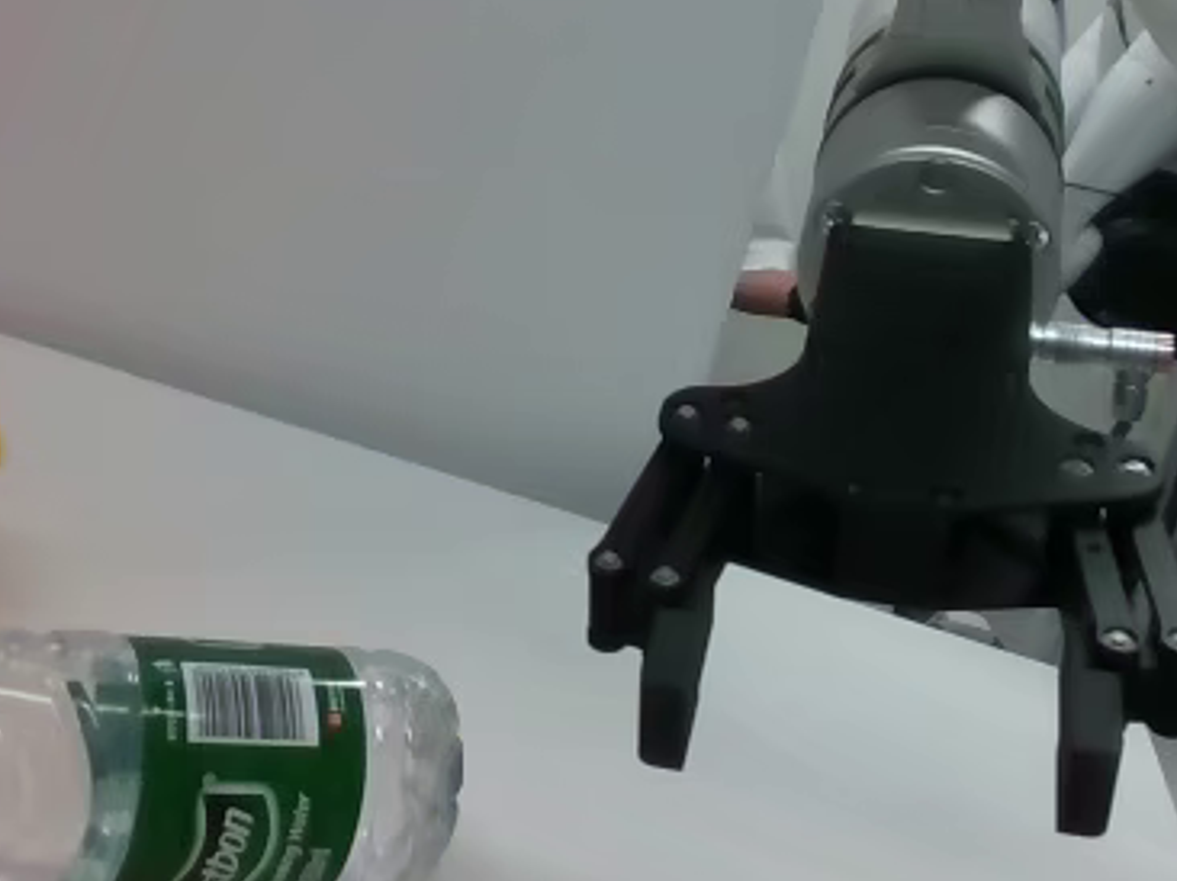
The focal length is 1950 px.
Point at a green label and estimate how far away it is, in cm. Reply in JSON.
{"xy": [255, 731], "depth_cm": 44.6}
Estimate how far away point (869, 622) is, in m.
0.814
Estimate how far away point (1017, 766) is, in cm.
70.7
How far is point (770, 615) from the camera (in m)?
0.790
